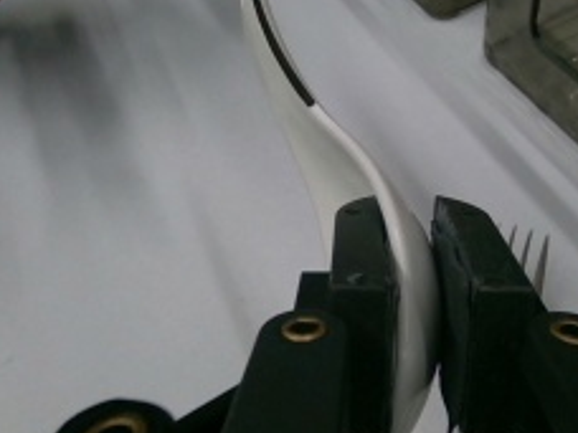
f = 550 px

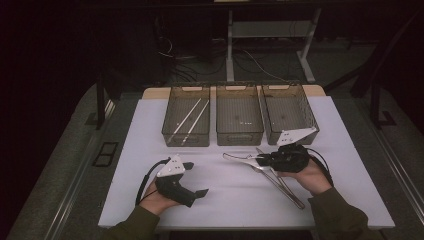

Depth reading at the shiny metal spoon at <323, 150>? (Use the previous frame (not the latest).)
~10.3 cm

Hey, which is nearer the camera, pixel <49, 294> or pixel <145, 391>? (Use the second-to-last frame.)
Pixel <145, 391>

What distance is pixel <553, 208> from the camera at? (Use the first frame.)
~19.6 cm

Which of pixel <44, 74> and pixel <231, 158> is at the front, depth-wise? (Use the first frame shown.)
Pixel <231, 158>

